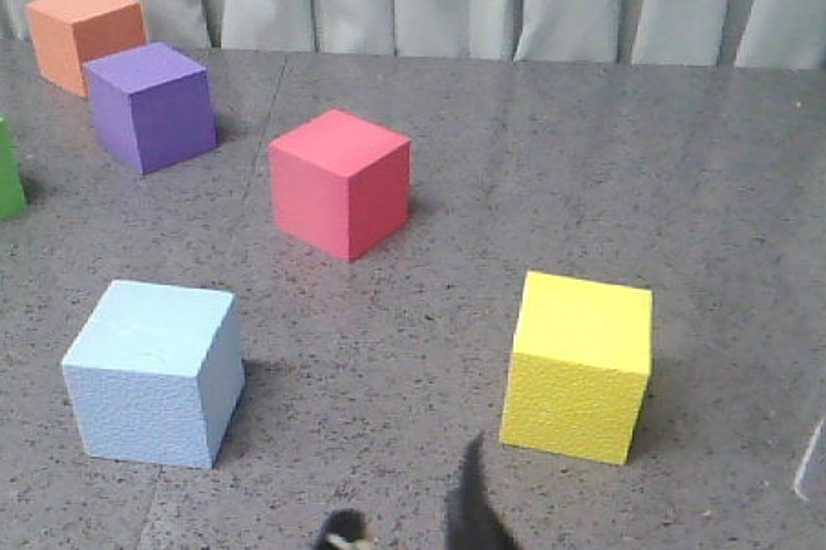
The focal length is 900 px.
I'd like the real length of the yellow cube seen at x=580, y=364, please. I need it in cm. 8.3 cm
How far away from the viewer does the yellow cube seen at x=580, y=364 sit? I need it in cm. 39.1 cm
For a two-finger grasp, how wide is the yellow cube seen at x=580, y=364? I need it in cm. 5.8 cm
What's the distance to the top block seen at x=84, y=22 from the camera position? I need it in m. 0.665 m
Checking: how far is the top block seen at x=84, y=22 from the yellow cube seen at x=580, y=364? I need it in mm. 476 mm
